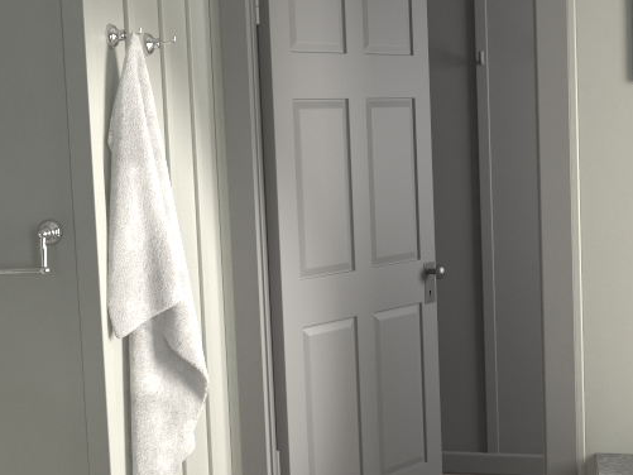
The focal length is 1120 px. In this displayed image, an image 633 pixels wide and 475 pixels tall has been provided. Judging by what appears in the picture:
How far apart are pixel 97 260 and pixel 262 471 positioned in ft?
4.19

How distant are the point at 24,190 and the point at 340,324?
4.89 feet

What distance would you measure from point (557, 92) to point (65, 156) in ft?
4.82

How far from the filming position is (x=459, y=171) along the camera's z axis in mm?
4641

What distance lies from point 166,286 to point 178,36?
2.88 feet

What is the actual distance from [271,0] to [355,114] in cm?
52

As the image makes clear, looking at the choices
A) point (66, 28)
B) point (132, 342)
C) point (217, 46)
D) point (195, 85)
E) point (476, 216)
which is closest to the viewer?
point (66, 28)

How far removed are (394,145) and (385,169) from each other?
97mm

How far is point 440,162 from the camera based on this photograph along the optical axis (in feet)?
15.3

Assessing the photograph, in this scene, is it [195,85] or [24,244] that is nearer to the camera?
[24,244]

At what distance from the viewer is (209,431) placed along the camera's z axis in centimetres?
330

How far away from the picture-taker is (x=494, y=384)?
4673mm

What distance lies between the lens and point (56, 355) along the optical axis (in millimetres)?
2536

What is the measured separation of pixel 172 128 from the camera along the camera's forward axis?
301 cm

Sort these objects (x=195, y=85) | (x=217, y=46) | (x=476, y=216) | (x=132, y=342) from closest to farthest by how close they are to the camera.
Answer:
(x=132, y=342) → (x=195, y=85) → (x=217, y=46) → (x=476, y=216)

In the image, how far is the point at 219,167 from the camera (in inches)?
137

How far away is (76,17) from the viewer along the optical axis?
2448 millimetres

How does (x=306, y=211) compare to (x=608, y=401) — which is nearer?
(x=608, y=401)

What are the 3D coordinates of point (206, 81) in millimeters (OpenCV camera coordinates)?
(-334, -475, 3387)

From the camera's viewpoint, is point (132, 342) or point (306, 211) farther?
point (306, 211)

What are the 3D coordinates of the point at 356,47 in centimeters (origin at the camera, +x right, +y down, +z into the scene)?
(13, -63, 376)

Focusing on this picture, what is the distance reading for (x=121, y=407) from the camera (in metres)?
2.63

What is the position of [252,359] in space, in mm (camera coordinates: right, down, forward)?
(-202, 381, 3491)
